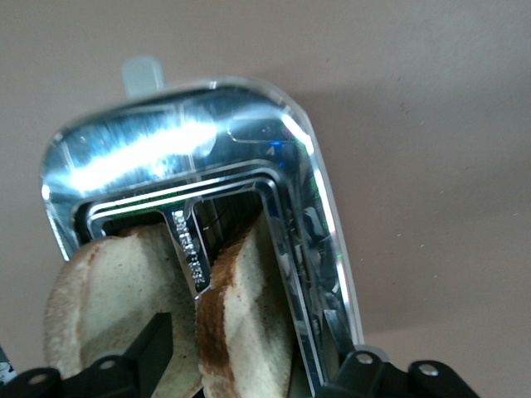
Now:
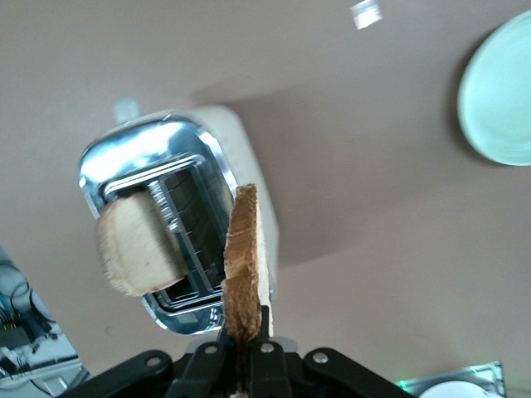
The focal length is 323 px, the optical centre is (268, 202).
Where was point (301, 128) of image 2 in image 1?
[398, 142]
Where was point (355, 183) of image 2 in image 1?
[465, 230]
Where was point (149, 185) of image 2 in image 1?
[168, 216]
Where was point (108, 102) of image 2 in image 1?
[122, 81]
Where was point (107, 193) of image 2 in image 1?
[91, 220]
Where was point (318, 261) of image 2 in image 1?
[391, 334]
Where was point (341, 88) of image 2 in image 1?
[468, 88]
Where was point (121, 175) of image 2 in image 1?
[119, 192]
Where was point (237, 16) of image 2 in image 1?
out of view
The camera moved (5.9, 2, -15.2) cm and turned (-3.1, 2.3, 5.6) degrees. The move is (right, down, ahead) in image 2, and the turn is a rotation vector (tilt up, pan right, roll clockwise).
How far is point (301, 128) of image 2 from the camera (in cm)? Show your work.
Same point in image 1: (398, 142)
Lens distortion: small
Without the rotation = (398, 142) rotated by (3.1, -2.3, -5.6) degrees = (377, 113)
Disparity in x = 377 - 301 = 76 px
Pixels from centre = 377 - 268 = 109 px
Depth = (focal length × move right - pixels from centre × move ahead) / disparity = (323 × 5.9 - 109 × (-15.2)) / 76 = (1905.7 - (-1656.8)) / 76 = 3562.5 / 76 = 46.9 cm
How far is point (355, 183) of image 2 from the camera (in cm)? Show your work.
Same point in image 1: (465, 230)
Lens distortion: small
Without the rotation = (465, 230) rotated by (3.1, -2.3, -5.6) degrees = (448, 194)
Disparity in x = 448 - 355 = 93 px
Pixels from centre = 448 - 268 = 180 px
Depth = (focal length × move right - pixels from centre × move ahead) / disparity = (323 × 5.9 - 180 × (-15.2)) / 93 = (1905.7 - (-2736)) / 93 = 4641.7 / 93 = 49.9 cm
